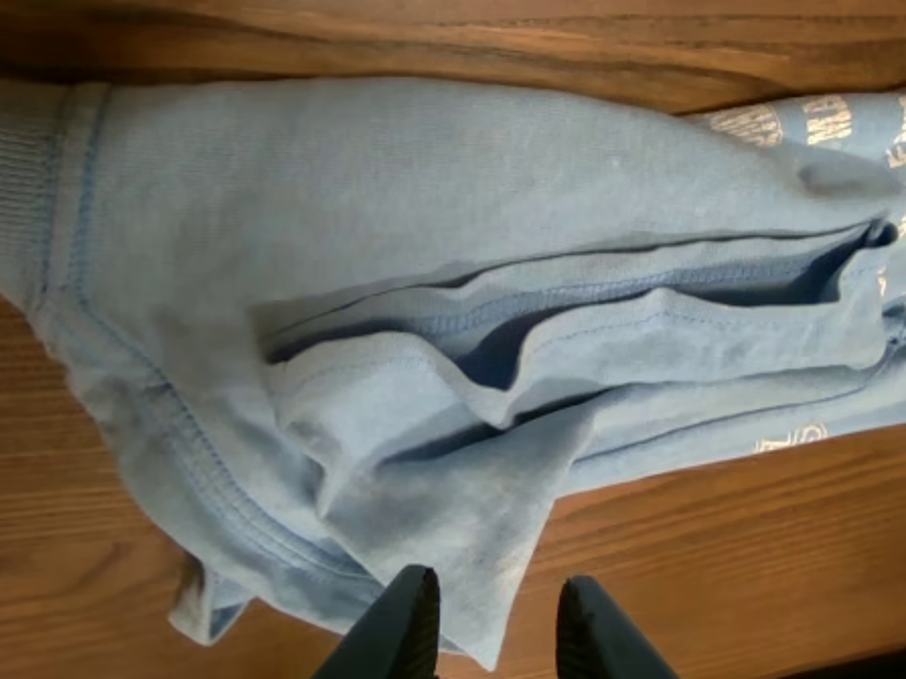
Question: In this wrist-cam shot, is the grey cloth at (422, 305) on the left or the right side of the fingers?
Answer: That's left.

Question: How far does the hand need to go straight ahead to be even with the grey cloth?
Answer: Looks like 3.6 inches.

